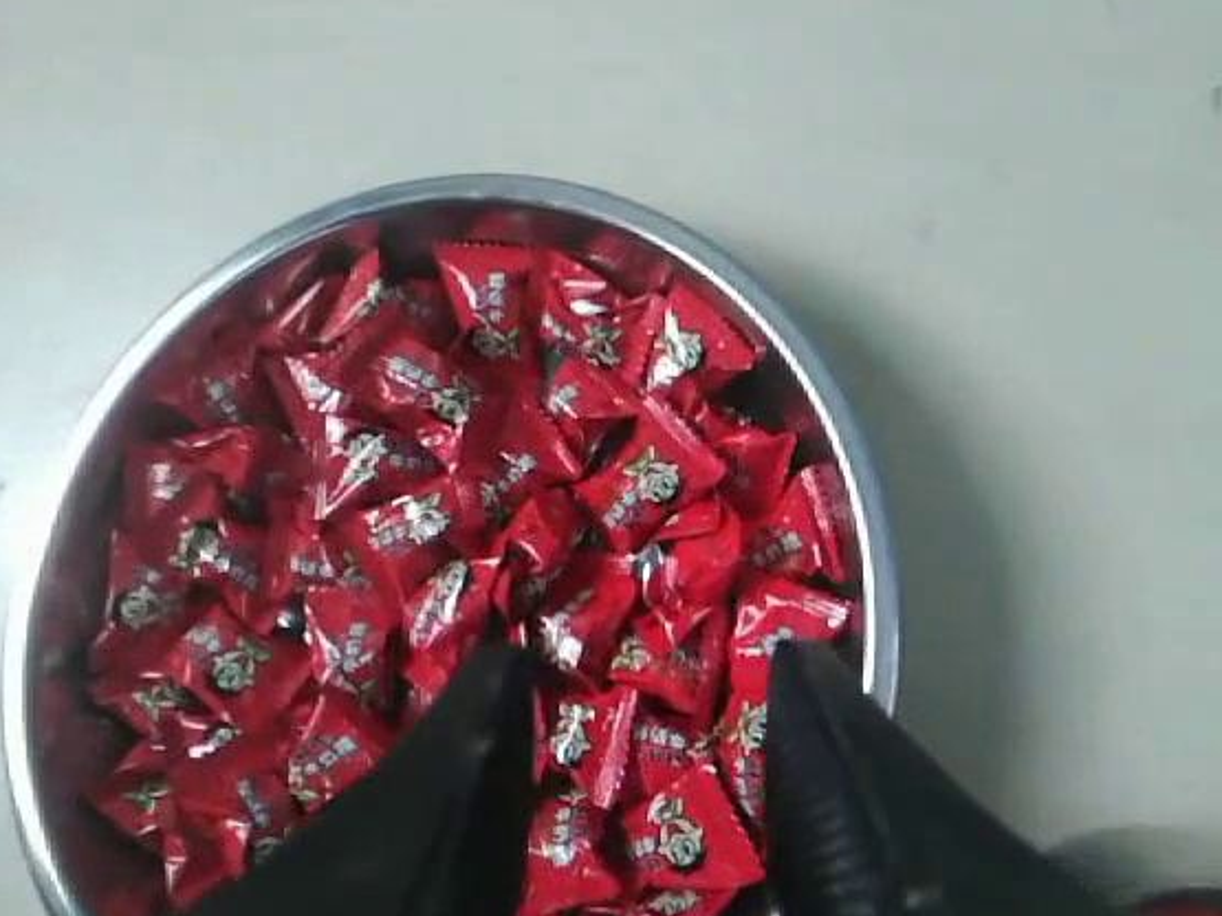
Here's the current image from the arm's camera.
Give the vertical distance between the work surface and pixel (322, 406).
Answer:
0.9 inches
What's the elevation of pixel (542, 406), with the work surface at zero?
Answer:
0.6 inches
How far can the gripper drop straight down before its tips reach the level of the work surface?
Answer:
6.3 inches
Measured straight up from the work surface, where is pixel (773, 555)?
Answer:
0.6 inches
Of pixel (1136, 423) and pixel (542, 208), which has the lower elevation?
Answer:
Pixel (1136, 423)
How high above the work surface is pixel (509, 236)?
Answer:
0.9 inches
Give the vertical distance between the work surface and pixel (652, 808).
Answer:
0.7 inches
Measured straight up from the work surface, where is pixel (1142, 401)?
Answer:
0.0 inches
